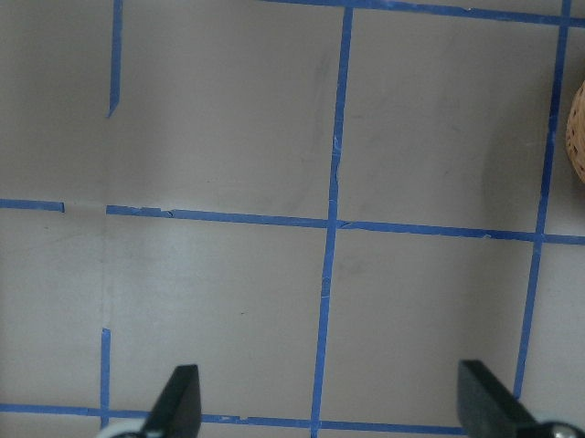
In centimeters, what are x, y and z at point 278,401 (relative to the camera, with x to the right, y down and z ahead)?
(-1.9, 21.2, 49.5)

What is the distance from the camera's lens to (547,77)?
0.462 metres

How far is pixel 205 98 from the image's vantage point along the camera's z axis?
0.456 metres

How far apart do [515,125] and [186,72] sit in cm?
36.3

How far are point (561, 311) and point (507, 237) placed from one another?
0.111 m

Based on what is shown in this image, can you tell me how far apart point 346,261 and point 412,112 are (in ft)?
0.586

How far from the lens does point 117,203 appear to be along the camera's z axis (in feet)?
1.528

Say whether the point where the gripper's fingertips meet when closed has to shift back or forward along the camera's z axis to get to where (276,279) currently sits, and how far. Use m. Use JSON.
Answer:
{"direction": "forward", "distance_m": 0.319}

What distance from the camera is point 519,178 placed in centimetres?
47.3

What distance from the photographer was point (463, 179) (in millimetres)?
472

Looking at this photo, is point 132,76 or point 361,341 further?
point 361,341

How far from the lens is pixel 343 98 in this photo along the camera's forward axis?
45.9cm

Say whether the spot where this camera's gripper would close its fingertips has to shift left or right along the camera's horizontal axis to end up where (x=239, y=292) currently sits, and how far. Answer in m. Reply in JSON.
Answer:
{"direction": "left", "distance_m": 0.074}

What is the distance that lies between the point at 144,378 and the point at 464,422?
0.432 meters

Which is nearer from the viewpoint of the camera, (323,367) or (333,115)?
(333,115)

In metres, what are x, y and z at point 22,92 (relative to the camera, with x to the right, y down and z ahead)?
(-0.290, -0.135, 0.452)

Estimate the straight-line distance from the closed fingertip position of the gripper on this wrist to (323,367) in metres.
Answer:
0.351

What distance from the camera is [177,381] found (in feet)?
0.433

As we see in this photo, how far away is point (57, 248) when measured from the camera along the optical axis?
0.470 metres

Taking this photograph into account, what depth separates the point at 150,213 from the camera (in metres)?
0.467

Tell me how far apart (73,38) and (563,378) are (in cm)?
67.1

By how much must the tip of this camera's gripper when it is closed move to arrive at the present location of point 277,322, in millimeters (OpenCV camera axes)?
(-31, 60, 324)

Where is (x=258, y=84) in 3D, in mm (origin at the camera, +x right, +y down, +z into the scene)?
(-39, -145, 456)

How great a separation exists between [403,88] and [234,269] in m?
0.271

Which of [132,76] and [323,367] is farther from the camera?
[323,367]
